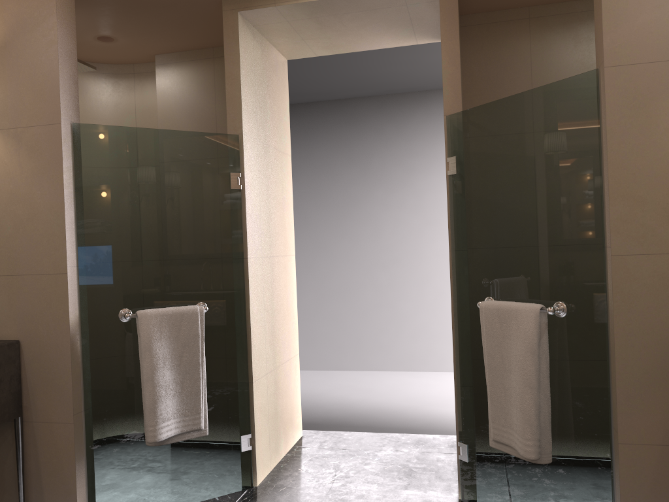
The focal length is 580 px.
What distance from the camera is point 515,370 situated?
7.44 feet

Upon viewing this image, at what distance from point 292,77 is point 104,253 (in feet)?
8.52

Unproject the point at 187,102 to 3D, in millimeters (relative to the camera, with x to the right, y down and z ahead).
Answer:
(-939, -951, 3708)

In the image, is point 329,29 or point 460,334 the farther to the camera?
point 460,334

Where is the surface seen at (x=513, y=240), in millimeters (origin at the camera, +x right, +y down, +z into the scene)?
(1708, -103, 5539)

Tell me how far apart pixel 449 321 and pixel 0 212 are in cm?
393

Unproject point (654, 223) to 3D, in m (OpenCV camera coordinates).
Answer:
(1.07, -0.09, 1.94)

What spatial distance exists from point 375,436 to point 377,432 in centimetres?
11

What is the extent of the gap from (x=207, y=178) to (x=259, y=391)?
3.78 m

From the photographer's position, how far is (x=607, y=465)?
458cm

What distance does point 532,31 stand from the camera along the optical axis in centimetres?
321

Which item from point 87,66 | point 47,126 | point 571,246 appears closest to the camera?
point 47,126

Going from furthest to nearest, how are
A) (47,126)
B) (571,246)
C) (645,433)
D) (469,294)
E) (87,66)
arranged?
1. (469,294)
2. (571,246)
3. (87,66)
4. (47,126)
5. (645,433)

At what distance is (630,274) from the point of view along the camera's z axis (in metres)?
1.96

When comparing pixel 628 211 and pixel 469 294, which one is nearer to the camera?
pixel 628 211

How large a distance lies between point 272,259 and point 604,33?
6.57 ft

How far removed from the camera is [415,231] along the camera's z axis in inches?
216

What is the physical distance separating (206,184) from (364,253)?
1.99 metres

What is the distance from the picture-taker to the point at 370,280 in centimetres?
559

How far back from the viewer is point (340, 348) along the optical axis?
5674mm

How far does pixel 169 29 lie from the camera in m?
3.33

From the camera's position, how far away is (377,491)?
2830 mm

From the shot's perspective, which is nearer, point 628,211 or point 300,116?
point 628,211
